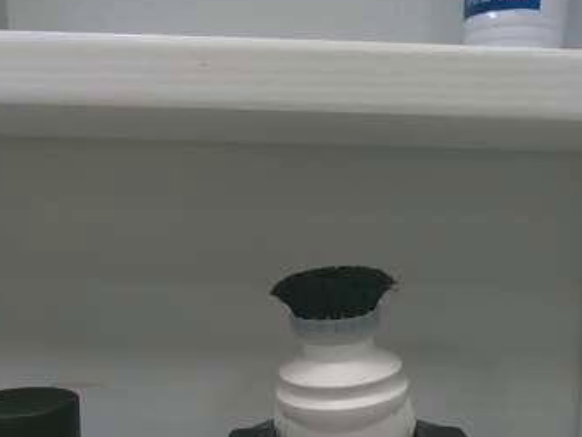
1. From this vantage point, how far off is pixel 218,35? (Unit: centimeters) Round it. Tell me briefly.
Relative to the camera, pixel 218,35 sits at a depth of 26 centimeters.
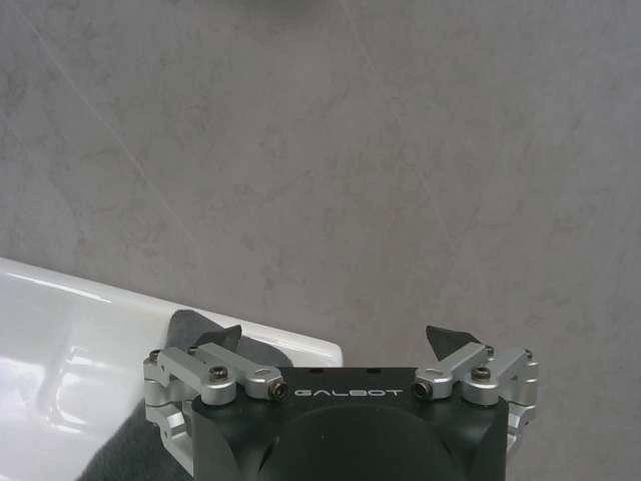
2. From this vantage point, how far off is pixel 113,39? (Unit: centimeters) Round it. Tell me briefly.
Relative to the camera, pixel 113,39 sits at a depth of 24 centimeters.
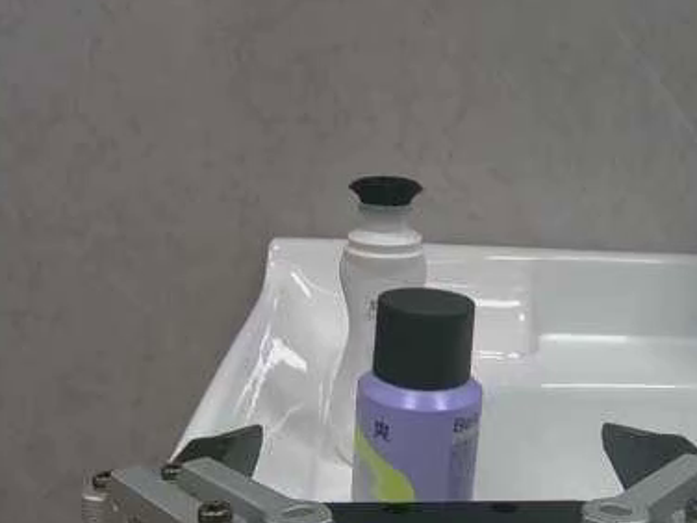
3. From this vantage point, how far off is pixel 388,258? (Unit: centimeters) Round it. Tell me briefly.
Relative to the camera, pixel 388,258 sits at a depth of 35 centimeters.
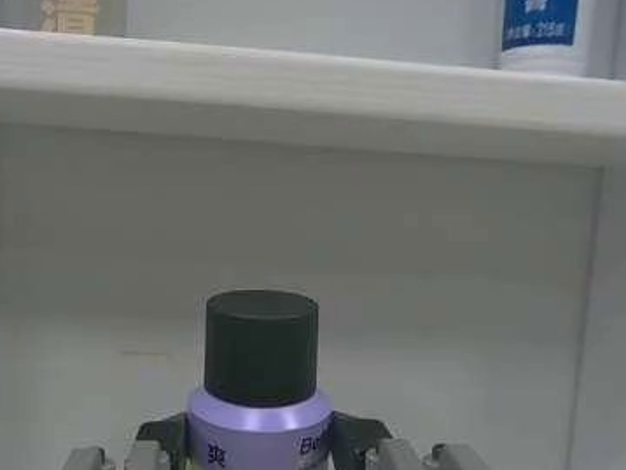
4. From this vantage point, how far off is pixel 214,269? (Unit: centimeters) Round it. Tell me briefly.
Relative to the camera, pixel 214,269 sits at a depth of 30 centimeters.
